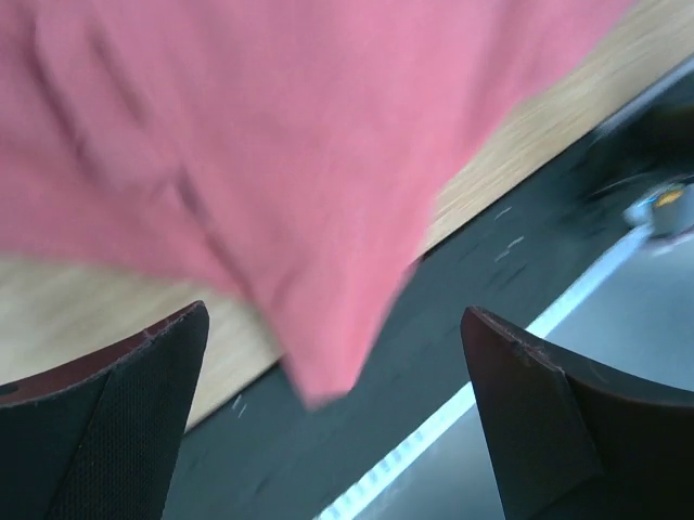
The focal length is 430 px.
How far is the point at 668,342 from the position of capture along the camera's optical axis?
1.519ft

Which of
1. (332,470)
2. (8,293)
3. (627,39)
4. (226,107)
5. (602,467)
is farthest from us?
(627,39)

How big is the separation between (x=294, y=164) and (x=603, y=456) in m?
0.208

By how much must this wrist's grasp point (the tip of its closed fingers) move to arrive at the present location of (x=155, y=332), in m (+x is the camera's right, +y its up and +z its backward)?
(-0.049, -0.001, 0.034)

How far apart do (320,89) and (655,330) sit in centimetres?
43.4

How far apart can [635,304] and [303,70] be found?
0.395 metres

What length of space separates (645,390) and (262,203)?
200 mm

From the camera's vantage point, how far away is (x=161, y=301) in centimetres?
21.9

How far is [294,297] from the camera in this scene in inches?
9.94

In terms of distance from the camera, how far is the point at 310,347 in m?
0.254

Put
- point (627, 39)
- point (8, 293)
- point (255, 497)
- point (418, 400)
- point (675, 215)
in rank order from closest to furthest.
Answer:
point (8, 293)
point (255, 497)
point (418, 400)
point (627, 39)
point (675, 215)

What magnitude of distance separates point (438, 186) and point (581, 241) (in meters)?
0.164

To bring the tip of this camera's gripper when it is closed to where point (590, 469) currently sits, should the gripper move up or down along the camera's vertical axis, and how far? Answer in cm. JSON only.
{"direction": "down", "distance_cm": 1.9}

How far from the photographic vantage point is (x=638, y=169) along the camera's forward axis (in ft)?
1.271

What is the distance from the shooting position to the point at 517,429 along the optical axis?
0.105 metres

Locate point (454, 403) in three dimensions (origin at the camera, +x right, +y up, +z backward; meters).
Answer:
(0.081, -0.107, -0.322)

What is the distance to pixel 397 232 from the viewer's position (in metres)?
0.282

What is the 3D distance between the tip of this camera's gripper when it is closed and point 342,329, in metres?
0.115

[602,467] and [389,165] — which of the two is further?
[389,165]

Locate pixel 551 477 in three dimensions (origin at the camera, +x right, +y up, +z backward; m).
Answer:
(0.043, -0.045, -0.089)

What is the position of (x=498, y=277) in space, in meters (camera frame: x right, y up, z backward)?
(0.115, -0.012, -0.326)

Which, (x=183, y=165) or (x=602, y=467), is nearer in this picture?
(x=602, y=467)

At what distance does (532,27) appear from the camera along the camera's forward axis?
31.5 centimetres

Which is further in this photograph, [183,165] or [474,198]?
[474,198]

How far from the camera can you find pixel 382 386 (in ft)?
0.944

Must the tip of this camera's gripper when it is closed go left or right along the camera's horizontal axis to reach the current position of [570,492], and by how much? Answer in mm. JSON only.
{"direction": "right", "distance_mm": 46}

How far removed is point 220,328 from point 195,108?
11.7 cm
